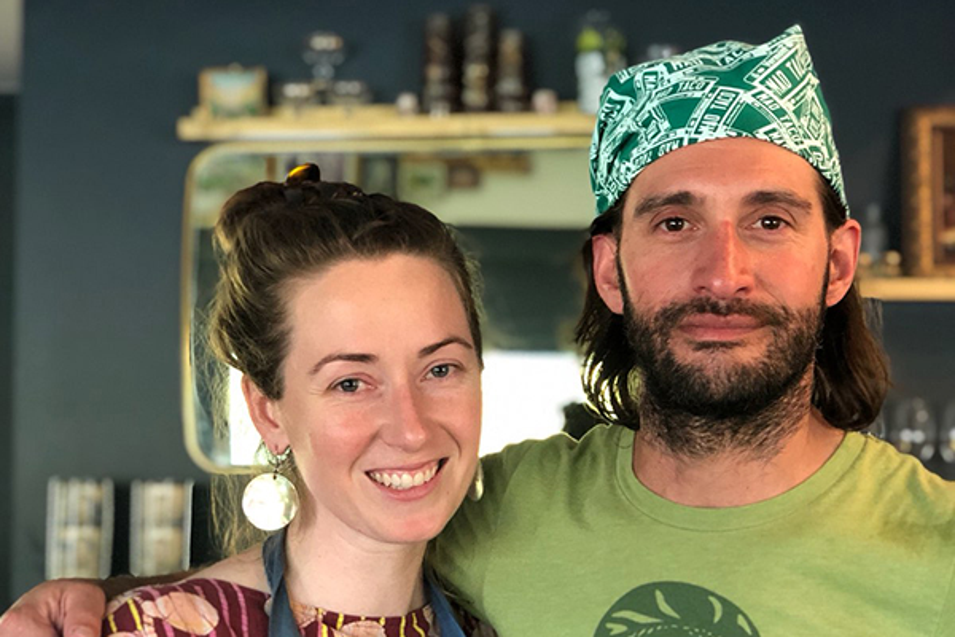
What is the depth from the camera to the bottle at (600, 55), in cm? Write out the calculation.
Edge pixels: (594, 10), (594, 113)
Physical size parallel to the image plane ≈ 36.6 cm
Size in pixels = 113 − 10 = 103 px
Focal length ≈ 1260 px
Depth = focal length × physical size / size in pixels = 1260 × 36.6 / 103 = 447.7 cm
